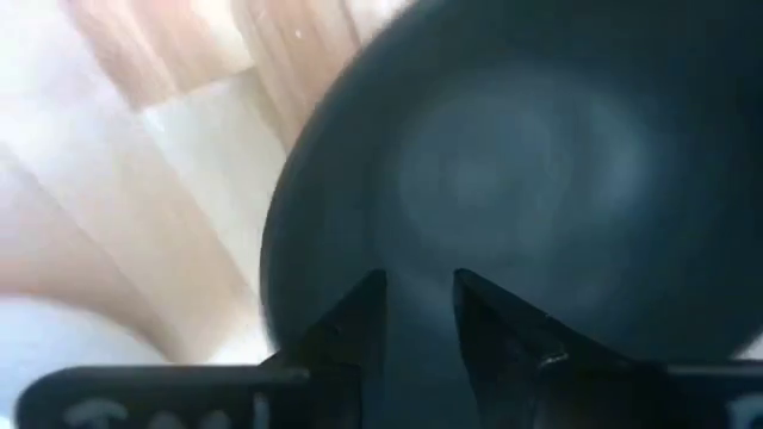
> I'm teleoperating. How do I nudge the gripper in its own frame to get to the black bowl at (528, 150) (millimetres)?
Right 45 millimetres, up 28 millimetres, forward 49 millimetres
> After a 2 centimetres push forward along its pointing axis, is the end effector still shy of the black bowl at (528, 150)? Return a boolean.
True
